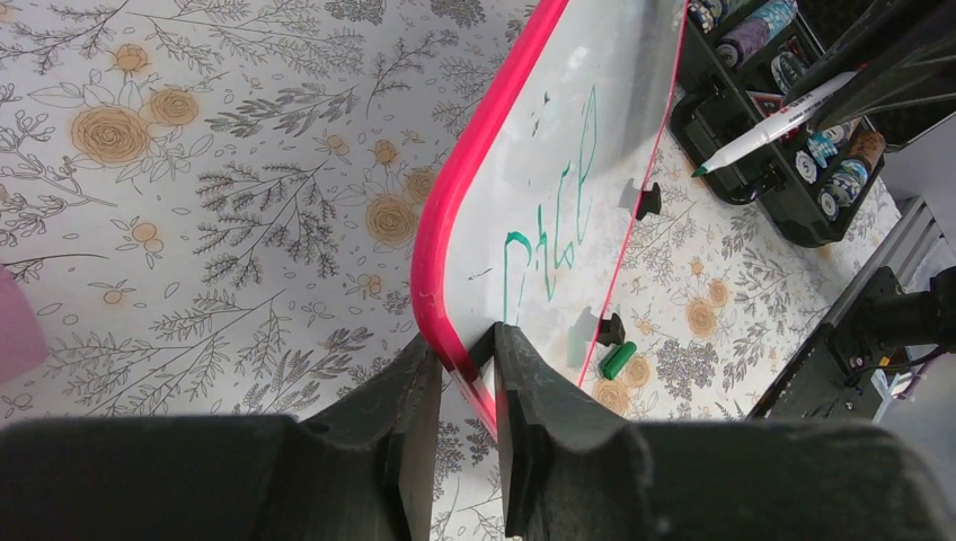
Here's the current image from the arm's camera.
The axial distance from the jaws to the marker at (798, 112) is 11.2 centimeters.
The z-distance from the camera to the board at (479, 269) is 13.1 centimeters.
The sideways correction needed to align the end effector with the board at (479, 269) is 0.2 centimeters to the right.
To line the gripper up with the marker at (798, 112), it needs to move 14.4 centimeters to the right.
